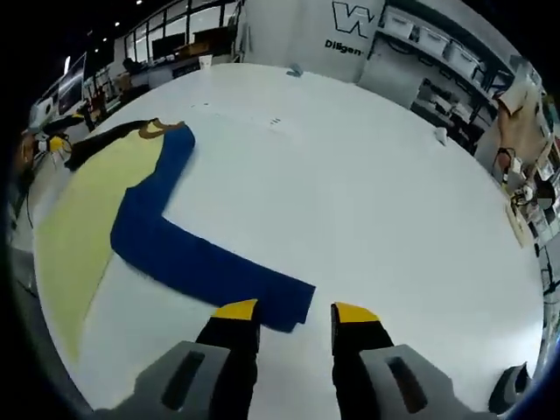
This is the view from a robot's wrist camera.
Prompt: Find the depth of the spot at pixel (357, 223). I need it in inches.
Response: About 8.3 in.

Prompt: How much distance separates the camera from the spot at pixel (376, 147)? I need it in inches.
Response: About 12.7 in.

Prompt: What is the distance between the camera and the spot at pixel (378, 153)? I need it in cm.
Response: About 30.9 cm.

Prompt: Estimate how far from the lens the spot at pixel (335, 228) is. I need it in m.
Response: About 0.204 m.

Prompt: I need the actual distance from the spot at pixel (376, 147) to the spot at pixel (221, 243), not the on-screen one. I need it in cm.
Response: About 32.9 cm.

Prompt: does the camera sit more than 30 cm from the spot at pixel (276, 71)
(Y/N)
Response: Y.

